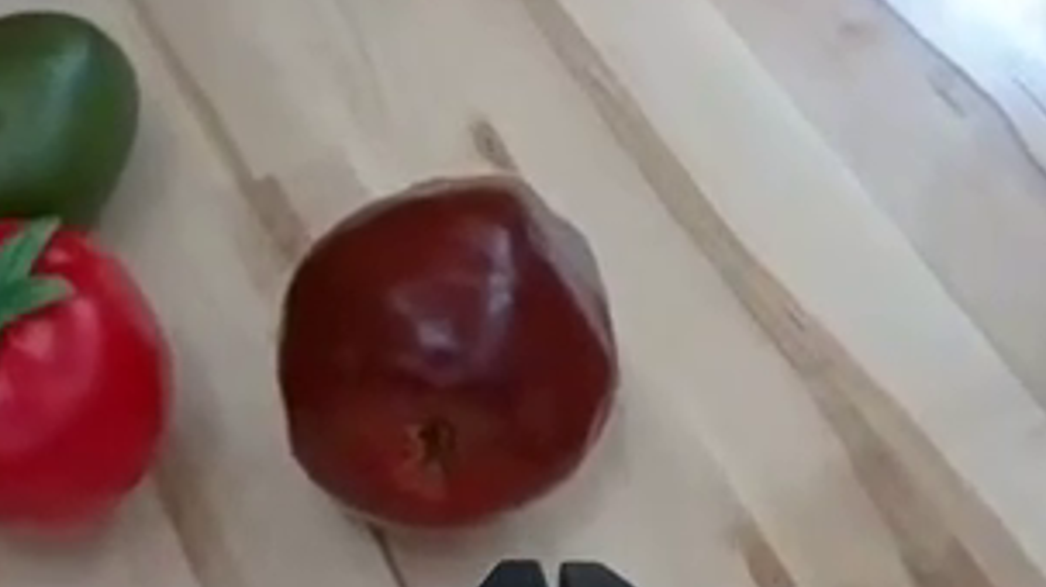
Starting above the red tomato at x=8, y=436, does the gripper need to move right in the image to reach the dark maroon toy apple? Yes.
Is the red tomato at x=8, y=436's pixel x-coordinate greater than half the image width? No.
